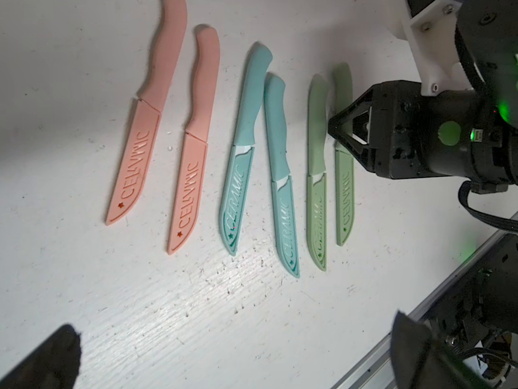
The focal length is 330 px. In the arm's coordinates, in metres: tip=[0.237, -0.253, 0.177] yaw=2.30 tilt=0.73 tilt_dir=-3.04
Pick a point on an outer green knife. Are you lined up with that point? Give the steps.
Outer green knife: at (318, 85)
Spot straight below the gripper: (133, 246)
Offset right in the image ~ 0.174 m
Offset up in the image ~ 0.135 m
Image right, in the arm's axes = (cos(yaw), sin(yaw)) = (cos(2.30), sin(2.30)) = (-0.666, 0.746)
Image up, in the arm's axes = (-sin(yaw), cos(yaw)) = (-0.746, -0.666)
Move = offset right * image right + offset up * image up = 0.174 * (-0.666, 0.746) + 0.135 * (-0.746, -0.666) = (-0.217, 0.040) m
Target = tip + move = (0.237, -0.253) + (-0.217, 0.040) = (0.020, -0.213) m
Distance to move = sqrt((-0.217)**2 + 0.040**2) = 0.221 m
Lined up (within 0.02 m)? 0.221 >= 0.02, so no
